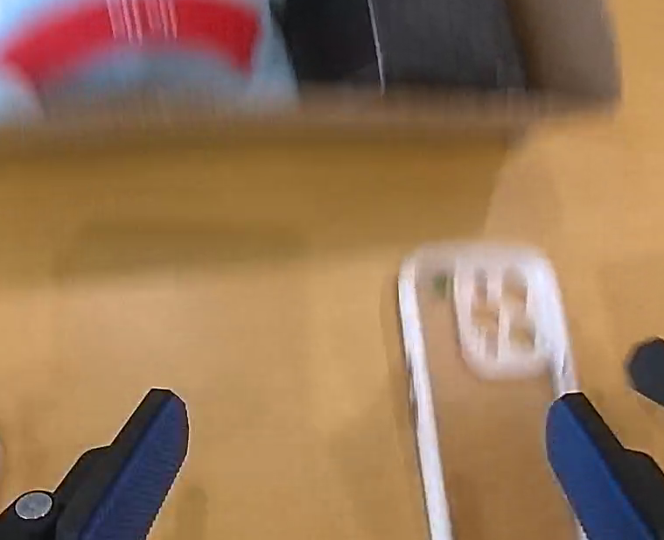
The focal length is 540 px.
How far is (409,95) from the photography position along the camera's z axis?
16.0 cm

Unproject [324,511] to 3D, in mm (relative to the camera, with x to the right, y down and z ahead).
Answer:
(-4, 85, 180)

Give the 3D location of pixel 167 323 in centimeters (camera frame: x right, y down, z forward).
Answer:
(-5.7, 1.9, 18.4)

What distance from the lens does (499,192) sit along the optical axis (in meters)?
0.247

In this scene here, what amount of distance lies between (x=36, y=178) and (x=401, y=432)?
167 mm

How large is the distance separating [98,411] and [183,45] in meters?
0.119

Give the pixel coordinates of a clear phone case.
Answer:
(489, 438)

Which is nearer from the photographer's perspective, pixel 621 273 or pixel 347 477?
pixel 347 477

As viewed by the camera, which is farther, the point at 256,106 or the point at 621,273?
the point at 621,273

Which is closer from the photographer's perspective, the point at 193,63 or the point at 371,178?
the point at 193,63

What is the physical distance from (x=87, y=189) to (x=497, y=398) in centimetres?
18.0

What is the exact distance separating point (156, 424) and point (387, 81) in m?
0.113

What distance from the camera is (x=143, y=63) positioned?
0.455 ft

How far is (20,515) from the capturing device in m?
0.069

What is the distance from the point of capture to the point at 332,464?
0.186 m

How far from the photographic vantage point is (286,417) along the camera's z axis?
0.611 ft

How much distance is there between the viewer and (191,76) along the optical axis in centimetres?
15.1

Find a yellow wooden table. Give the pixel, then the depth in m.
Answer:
(231, 272), 0.197 m

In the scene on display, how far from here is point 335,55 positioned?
0.166 metres
